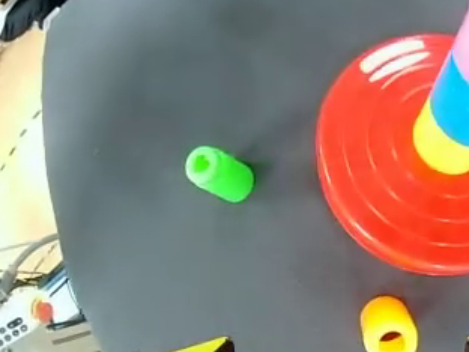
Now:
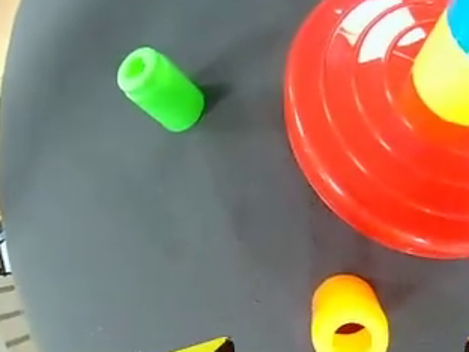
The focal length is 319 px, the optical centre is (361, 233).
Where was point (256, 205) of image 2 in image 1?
[307, 251]
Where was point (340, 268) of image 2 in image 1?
[378, 292]
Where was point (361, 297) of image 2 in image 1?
[396, 311]
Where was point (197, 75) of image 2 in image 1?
[243, 154]
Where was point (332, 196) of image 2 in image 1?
[362, 238]
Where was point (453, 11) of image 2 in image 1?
[431, 99]
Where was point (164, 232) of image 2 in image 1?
[235, 279]
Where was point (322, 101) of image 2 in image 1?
[347, 170]
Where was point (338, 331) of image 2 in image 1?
[382, 339]
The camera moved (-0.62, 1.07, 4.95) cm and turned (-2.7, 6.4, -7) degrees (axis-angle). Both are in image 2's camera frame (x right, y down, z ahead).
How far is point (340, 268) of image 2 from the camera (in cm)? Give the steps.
Same point in image 1: (378, 292)
Lens distortion: small
With the camera's turn undone = (378, 292) rotated by (2.7, -6.4, 7) degrees = (336, 276)
Disparity in y = 276 - 268 = 8 px, too small to triangulate
Estimated depth ≈ 15.4 cm
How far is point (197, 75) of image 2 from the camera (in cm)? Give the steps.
Same point in image 1: (243, 154)
Lens distortion: too large to triangulate
Estimated depth ≈ 14.9 cm
